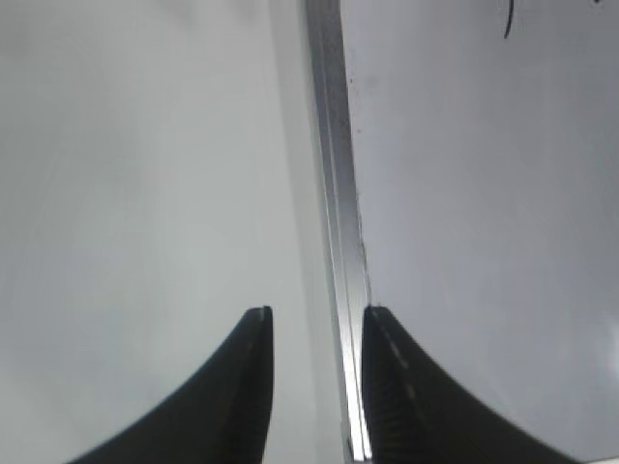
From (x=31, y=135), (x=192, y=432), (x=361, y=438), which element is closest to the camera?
(x=192, y=432)

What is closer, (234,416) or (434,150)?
(234,416)

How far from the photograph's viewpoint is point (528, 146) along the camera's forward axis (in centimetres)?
26.4

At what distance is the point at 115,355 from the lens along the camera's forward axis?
0.276m

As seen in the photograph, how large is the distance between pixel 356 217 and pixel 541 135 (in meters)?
0.110

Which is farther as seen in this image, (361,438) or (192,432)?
(361,438)

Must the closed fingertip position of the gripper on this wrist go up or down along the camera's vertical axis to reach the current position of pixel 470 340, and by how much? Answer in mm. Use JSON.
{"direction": "down", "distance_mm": 43}

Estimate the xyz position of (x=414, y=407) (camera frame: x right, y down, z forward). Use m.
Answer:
(0.017, 0.030, 0.076)

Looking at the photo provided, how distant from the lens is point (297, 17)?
0.800ft

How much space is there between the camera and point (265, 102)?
25.2cm

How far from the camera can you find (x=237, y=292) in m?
0.273

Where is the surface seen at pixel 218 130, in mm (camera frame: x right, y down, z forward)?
(-49, -46, 253)

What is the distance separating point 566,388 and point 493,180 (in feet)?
0.474

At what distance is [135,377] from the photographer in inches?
11.01

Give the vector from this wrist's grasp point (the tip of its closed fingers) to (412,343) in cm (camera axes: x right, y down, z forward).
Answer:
(1.9, -0.6, -2.4)

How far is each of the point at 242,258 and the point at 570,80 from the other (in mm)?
203

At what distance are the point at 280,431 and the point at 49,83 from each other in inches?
9.26

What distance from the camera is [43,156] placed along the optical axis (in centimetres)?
24.8

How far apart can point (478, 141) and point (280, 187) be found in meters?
0.111

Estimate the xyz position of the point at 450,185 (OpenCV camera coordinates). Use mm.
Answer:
(78, -17, 265)

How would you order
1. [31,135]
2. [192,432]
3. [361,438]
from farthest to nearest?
[361,438]
[31,135]
[192,432]

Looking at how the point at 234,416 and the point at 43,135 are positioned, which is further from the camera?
the point at 43,135

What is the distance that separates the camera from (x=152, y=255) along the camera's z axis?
264 mm

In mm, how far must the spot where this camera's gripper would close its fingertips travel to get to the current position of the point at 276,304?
159

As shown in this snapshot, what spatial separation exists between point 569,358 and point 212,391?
28.6 cm

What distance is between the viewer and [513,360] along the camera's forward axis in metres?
0.293

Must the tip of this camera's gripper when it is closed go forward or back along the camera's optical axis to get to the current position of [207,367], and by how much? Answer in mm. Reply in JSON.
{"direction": "back", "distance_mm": 33}
